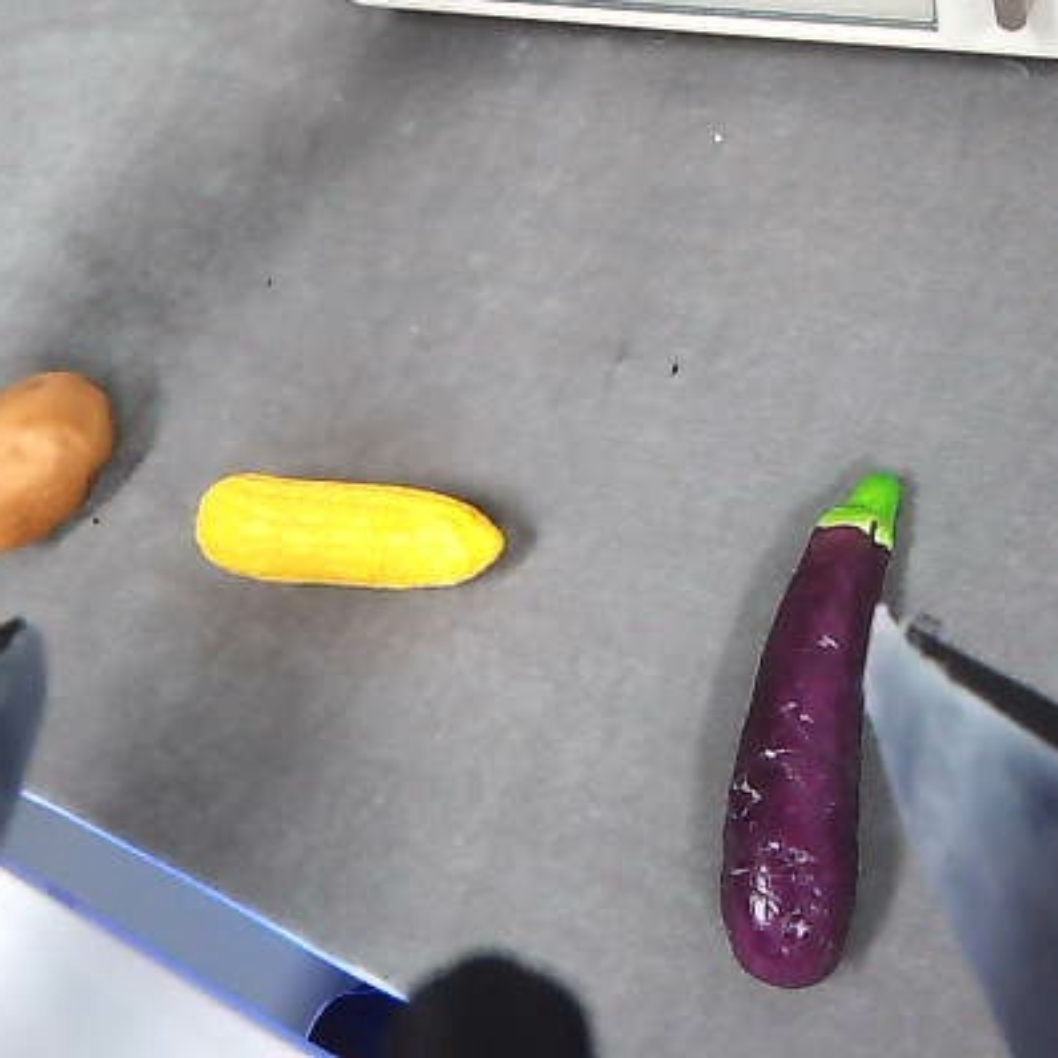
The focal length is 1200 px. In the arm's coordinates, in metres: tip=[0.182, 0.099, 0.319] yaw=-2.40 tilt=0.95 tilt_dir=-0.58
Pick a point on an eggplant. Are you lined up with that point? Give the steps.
Eggplant: pixel (790, 825)
Going straight down, the gripper lands at: (784, 1002)
Offset right in the picture ≈ 0.011 m
Offset up in the picture ≈ 0.043 m
Picture right, in the arm's axes = (cos(yaw), sin(yaw)) = (cos(-2.40), sin(-2.40)) = (-0.737, -0.675)
Picture up, in the arm's axes = (-sin(yaw), cos(yaw)) = (0.675, -0.737)
Move = offset right × picture right + offset up × picture up = 0.011 × (-0.737, -0.675) + 0.043 × (0.675, -0.737) = (0.021, -0.039) m
Target = tip + move = (0.182, 0.099) + (0.021, -0.039) = (0.203, 0.060) m
Distance to move = √(0.021² + (-0.039)²) = 0.044 m
Lined up (within 0.02 m)? 0.044 ≥ 0.02, so no
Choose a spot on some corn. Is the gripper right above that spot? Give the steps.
Corn: pixel (272, 527)
Going straight down, the gripper lands at: (784, 1002)
Offset right in the picture ≈ -0.174 m
Offset up in the picture ≈ 0.167 m
Picture right, in the arm's axes = (cos(yaw), sin(yaw)) = (cos(-2.40), sin(-2.40)) = (-0.737, -0.675)
Picture up, in the arm's axes = (-sin(yaw), cos(yaw)) = (0.675, -0.737)
Move = offset right × picture right + offset up × picture up = -0.174 × (-0.737, -0.675) + 0.167 × (0.675, -0.737) = (0.241, -0.006) m
Target = tip + move = (0.182, 0.099) + (0.241, -0.006) = (0.423, 0.093) m
Distance to move = √(0.241² + (-0.006)²) = 0.241 m
Lined up (within 0.02 m)? 0.241 ≥ 0.02, so no
